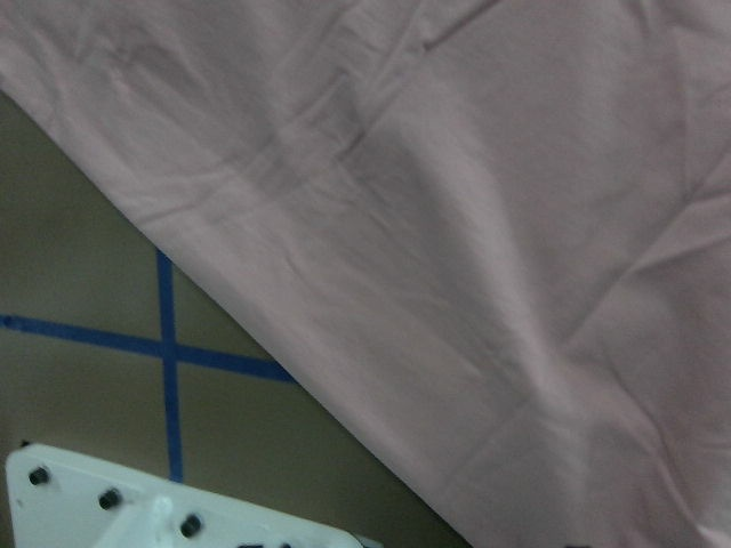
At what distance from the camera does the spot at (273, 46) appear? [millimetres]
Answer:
It's 244 millimetres away.
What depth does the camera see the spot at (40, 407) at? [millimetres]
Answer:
Around 343 millimetres.
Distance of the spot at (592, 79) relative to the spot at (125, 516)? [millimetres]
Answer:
About 326 millimetres, straight-line.
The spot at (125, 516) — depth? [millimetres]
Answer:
The spot at (125, 516) sits about 303 millimetres away.
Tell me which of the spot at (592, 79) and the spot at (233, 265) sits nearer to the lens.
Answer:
The spot at (592, 79), it seems.
